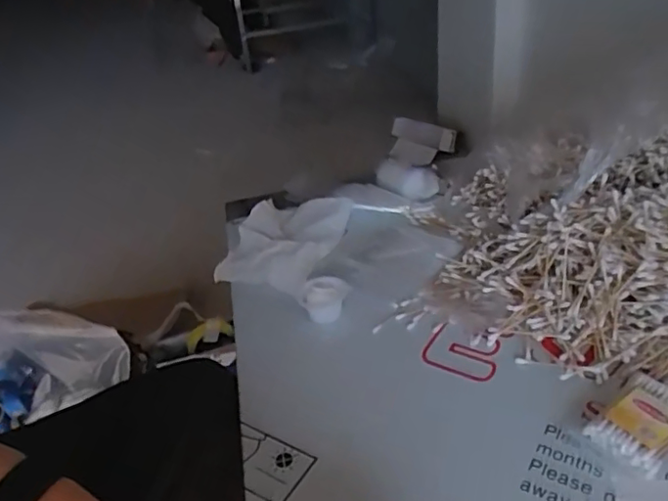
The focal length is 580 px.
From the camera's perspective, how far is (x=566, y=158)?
73.3 centimetres

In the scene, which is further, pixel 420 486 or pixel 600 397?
pixel 600 397

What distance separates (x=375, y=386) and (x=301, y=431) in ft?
0.264

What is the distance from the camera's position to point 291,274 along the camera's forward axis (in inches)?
26.02

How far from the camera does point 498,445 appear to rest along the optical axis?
1.493ft

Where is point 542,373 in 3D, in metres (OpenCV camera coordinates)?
(0.182, 0.107, 0.506)

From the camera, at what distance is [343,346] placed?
1.908 ft

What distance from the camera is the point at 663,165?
2.238 ft

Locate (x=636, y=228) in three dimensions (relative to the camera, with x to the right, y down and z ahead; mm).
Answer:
(280, -20, 536)

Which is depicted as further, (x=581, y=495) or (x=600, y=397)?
(x=600, y=397)

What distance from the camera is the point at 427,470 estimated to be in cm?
45.2

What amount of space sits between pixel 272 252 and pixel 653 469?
1.463 ft

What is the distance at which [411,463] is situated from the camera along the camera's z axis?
458 millimetres

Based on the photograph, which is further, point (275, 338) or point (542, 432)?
point (275, 338)

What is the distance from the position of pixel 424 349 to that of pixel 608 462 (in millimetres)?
182

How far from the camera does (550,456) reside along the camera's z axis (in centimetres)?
44.2

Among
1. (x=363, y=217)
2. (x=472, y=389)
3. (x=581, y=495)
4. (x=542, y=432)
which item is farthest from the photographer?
(x=363, y=217)

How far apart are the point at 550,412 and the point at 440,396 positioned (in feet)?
0.296

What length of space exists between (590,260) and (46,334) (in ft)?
2.589

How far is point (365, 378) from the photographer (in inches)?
21.42

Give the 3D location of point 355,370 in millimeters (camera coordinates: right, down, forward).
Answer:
(21, 114, 554)

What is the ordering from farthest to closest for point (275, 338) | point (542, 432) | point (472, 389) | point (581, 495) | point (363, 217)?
point (363, 217) > point (275, 338) > point (472, 389) > point (542, 432) > point (581, 495)

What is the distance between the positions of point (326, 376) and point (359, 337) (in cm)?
5.7
